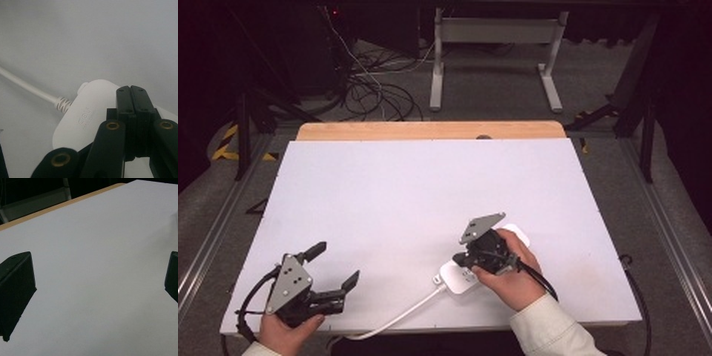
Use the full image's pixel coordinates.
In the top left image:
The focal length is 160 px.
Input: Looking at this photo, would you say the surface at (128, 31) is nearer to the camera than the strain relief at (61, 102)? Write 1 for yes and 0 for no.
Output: 0
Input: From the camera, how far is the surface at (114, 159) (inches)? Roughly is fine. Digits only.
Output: 2
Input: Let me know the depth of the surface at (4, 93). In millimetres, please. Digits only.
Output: 180
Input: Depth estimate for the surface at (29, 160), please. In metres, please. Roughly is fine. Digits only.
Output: 0.15
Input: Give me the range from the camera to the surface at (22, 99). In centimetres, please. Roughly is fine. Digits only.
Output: 17
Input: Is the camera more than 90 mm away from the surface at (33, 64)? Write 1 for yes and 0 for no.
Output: 1
